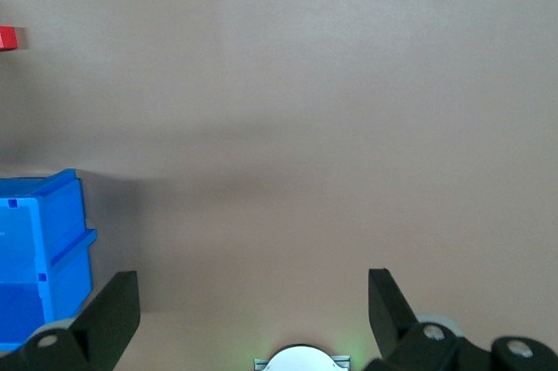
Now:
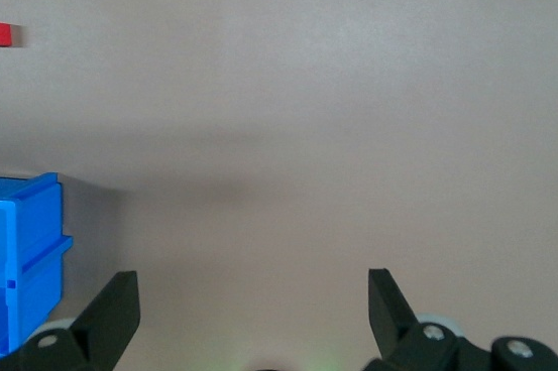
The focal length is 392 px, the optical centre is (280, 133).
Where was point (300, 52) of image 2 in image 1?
[302, 28]
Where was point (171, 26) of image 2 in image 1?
[171, 13]
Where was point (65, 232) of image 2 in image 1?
[88, 225]
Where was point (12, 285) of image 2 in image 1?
[43, 278]
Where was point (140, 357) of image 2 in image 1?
[172, 340]
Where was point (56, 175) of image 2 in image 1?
[73, 171]
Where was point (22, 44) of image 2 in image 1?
[28, 46]
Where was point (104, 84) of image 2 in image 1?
[111, 77]
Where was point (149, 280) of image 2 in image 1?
[174, 266]
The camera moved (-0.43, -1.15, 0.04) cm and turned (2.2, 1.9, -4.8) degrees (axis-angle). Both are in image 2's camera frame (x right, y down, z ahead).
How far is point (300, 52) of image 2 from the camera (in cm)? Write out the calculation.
Match in image 1: (302, 28)
Lens distortion: small
Without the rotation = (302, 28) rotated by (-2.2, -1.9, 4.8) degrees = (297, 46)
Shift in y = 46 - 52 = -6 px, too small to triangulate
Depth by eye ≈ 64.7 cm
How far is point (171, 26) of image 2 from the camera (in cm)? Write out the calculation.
Match in image 1: (171, 13)
Lens distortion: small
Without the rotation = (171, 13) rotated by (-2.2, -1.9, 4.8) degrees = (168, 19)
Shift in y = 19 - 26 = -7 px, too small to triangulate
Depth by eye ≈ 64.7 cm
